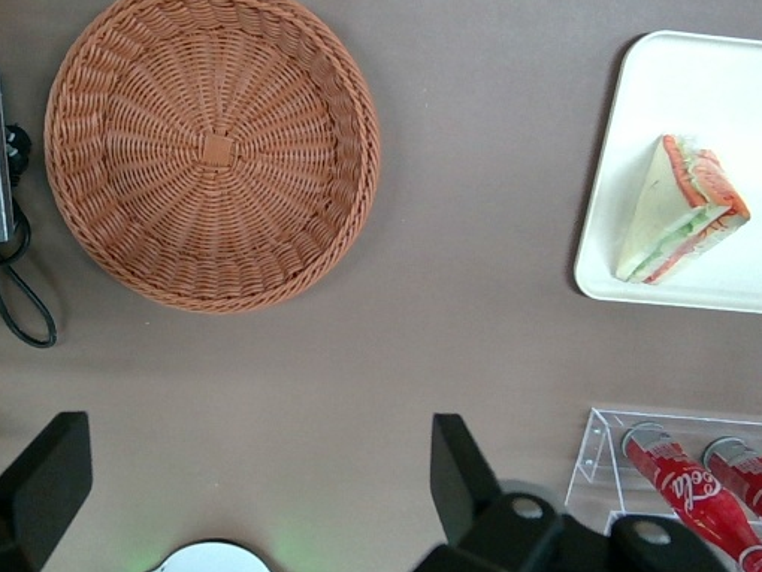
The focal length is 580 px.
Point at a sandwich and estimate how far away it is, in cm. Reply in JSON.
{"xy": [688, 211], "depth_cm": 48.2}
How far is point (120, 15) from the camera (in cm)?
47.1
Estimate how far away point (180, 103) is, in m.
0.530
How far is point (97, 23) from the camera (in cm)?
47.1
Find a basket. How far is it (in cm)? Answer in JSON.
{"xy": [212, 148], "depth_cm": 54.1}
